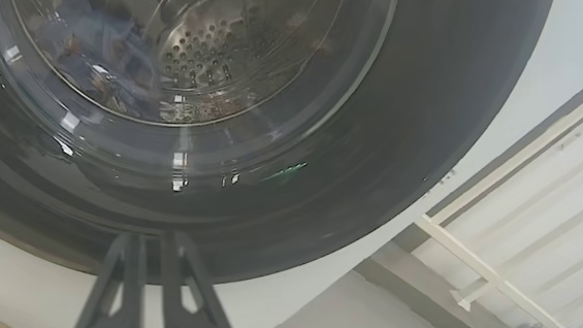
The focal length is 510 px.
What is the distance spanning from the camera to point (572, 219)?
1.880 m

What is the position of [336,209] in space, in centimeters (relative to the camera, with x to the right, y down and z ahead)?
(3.6, 3.9, 42.9)

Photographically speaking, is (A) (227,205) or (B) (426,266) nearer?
(A) (227,205)

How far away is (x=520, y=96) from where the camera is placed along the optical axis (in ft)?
1.471

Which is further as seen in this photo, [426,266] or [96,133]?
[426,266]

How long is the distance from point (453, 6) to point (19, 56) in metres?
0.313

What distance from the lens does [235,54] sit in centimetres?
40.7

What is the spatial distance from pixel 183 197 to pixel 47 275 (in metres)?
0.166

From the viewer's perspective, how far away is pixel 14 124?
0.350 meters

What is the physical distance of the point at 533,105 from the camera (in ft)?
1.492

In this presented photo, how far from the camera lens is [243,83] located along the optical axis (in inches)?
16.53

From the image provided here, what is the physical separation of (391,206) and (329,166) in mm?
58

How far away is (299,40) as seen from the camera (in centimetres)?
40.6

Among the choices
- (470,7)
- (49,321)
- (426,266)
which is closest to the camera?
(470,7)

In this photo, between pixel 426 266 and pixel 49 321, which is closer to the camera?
pixel 49 321

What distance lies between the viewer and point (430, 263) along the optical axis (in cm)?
186.8

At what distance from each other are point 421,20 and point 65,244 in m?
0.320

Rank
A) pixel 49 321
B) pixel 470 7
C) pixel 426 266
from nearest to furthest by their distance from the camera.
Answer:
pixel 470 7 → pixel 49 321 → pixel 426 266

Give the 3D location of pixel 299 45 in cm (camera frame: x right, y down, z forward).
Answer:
(0.5, -9.1, 40.8)

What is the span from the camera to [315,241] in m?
0.438

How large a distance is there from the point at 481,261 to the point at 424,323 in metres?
0.300

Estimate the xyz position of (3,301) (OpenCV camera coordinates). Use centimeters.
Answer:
(-28.6, 14.0, 45.2)

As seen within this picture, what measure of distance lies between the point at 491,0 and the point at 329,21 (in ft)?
0.341
